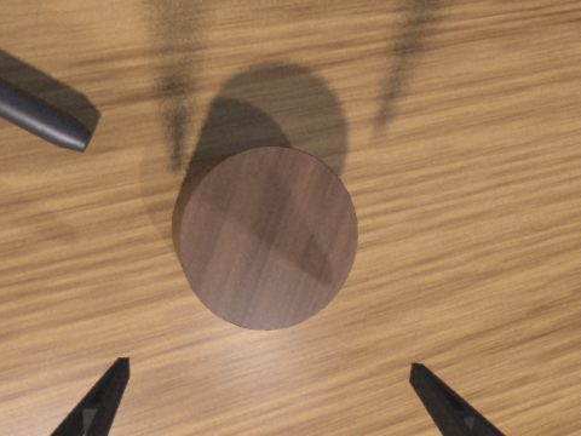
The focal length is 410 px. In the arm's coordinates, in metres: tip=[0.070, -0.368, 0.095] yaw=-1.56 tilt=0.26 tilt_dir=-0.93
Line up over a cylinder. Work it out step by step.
Cylinder: at (265, 236)
Going straight down, the gripper lands at: (224, 300)
Offset right in the image: about 0.005 m
Offset up in the image: about 0.029 m
Image right, in the arm's axes = (cos(yaw), sin(yaw)) = (cos(-1.56), sin(-1.56)) = (0.011, -1.000)
Image up, in the arm's axes = (-sin(yaw), cos(yaw)) = (1.000, 0.011)
Move = offset right * image right + offset up * image up = 0.005 * (0.011, -1.000) + 0.029 * (1.000, 0.011) = (0.029, -0.005) m
Target = tip + move = (0.070, -0.368) + (0.029, -0.005) = (0.099, -0.373) m
Length of the move = sqrt(0.029^2 + (-0.005)^2) = 0.029 m
Lined up already (within 0.02 m)? 0.029 >= 0.02, so no
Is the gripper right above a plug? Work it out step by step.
Plug: at (4, 98)
Going straight down, the gripper lands at: (224, 300)
Offset right in the image: about -0.069 m
Offset up in the image: about 0.067 m
Image right, in the arm's axes = (cos(yaw), sin(yaw)) = (cos(-1.56), sin(-1.56)) = (0.011, -1.000)
Image up, in the arm's axes = (-sin(yaw), cos(yaw)) = (1.000, 0.011)
Move = offset right * image right + offset up * image up = -0.069 * (0.011, -1.000) + 0.067 * (1.000, 0.011) = (0.066, 0.070) m
Target = tip + move = (0.070, -0.368) + (0.066, 0.070) = (0.136, -0.298) m
Length of the move = sqrt(0.066^2 + 0.070^2) = 0.096 m
Lined up (within 0.02 m)? 0.096 >= 0.02, so no
